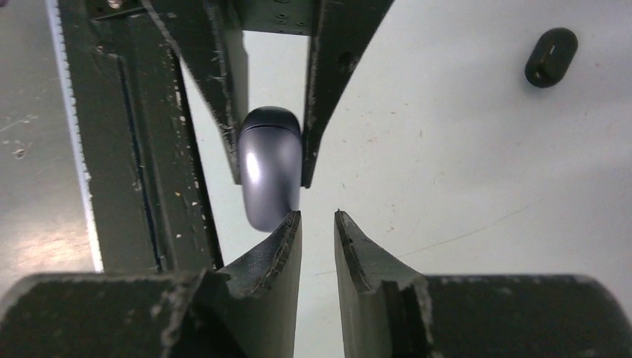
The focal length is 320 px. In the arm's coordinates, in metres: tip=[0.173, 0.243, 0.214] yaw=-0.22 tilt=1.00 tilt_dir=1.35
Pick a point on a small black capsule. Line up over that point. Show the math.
Small black capsule: at (556, 46)
Going straight down, the gripper lands at: (319, 217)
Gap right in the image ≈ 0.248 m
Gap up in the image ≈ 0.177 m
Image right, in the arm's axes = (cos(yaw), sin(yaw)) = (cos(-0.22), sin(-0.22)) = (0.976, -0.218)
Image up, in the arm's axes = (-sin(yaw), cos(yaw)) = (0.218, 0.976)
Move = gap right * image right + gap up * image up = 0.248 * (0.976, -0.218) + 0.177 * (0.218, 0.976) = (0.281, 0.119) m
Target = tip + move = (0.173, 0.243) + (0.281, 0.119) = (0.454, 0.362) m
Distance to move = sqrt(0.281^2 + 0.119^2) = 0.305 m
Lined up before moving (within 0.02 m)? 0.305 >= 0.02, so no
